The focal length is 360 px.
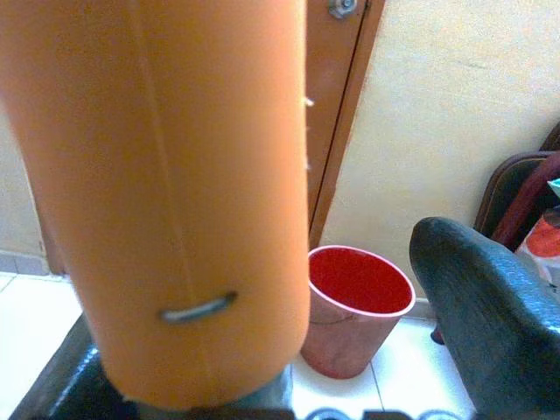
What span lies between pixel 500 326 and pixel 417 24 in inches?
35.76

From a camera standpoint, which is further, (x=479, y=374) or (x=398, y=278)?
(x=398, y=278)

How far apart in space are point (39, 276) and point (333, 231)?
90.6 centimetres

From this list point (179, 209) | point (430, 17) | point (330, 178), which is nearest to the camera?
point (179, 209)

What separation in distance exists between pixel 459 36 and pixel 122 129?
3.180ft

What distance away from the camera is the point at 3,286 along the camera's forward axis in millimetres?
1043

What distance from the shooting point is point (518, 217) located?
911 mm

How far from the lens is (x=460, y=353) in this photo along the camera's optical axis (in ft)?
0.241

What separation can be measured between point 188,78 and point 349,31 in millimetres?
871

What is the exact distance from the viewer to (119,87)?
43 mm

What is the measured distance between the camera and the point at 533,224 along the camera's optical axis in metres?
0.900

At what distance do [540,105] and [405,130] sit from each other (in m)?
0.341

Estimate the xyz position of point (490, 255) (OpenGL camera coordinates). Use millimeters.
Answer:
(43, -9, -73)

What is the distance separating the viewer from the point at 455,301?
0.251ft

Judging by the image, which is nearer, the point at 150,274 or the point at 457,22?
the point at 150,274

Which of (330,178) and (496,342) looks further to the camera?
(330,178)

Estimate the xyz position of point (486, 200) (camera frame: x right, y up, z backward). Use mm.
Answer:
(562, 30, -975)

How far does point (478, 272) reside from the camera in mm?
72

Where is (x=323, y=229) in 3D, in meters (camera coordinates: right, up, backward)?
(0.119, -0.053, -1.050)

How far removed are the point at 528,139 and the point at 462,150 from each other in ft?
0.574

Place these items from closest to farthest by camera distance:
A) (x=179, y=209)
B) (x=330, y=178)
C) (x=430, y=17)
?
(x=179, y=209) < (x=430, y=17) < (x=330, y=178)

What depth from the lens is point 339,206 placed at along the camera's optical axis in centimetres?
102.1

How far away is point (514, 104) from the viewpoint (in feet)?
2.917
